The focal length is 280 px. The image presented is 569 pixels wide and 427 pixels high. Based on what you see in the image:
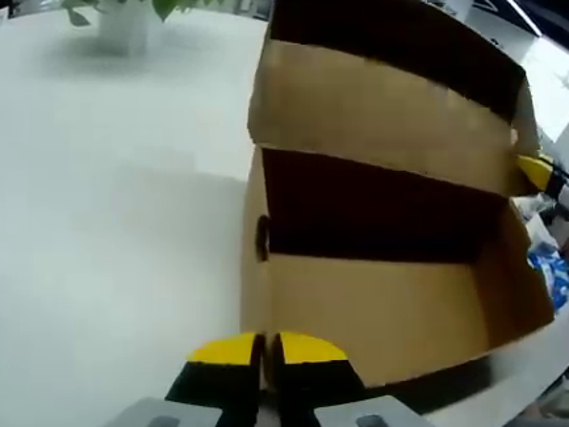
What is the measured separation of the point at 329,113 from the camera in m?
0.223

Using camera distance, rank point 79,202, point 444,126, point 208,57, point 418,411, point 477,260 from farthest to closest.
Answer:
point 208,57 → point 477,260 → point 444,126 → point 79,202 → point 418,411

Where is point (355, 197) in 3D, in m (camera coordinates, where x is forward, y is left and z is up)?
(0.214, -0.056, 0.012)

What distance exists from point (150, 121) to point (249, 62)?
12.00 inches

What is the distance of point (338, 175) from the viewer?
197 mm

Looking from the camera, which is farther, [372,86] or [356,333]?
[372,86]

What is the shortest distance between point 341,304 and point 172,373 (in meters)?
0.139

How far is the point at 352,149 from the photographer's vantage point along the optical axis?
0.230 m

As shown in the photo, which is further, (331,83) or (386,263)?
(386,263)

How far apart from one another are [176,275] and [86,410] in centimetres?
13.2

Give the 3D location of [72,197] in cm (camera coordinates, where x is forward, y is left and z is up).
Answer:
(20.9, 20.2, 1.5)

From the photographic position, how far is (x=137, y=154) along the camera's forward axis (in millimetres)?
268

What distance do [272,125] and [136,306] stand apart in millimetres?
177

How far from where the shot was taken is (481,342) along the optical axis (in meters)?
0.218

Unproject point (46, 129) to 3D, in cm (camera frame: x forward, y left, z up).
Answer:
(24.5, 30.4, 10.8)

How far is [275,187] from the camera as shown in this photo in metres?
0.200

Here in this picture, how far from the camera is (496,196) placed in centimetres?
22.6

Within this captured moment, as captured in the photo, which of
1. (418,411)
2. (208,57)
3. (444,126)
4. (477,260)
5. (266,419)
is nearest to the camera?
(266,419)

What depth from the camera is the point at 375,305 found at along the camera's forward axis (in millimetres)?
220

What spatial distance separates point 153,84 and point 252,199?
0.332m

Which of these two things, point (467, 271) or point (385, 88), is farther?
point (467, 271)

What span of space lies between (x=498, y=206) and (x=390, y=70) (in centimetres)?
18.4

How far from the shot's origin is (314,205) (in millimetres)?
216
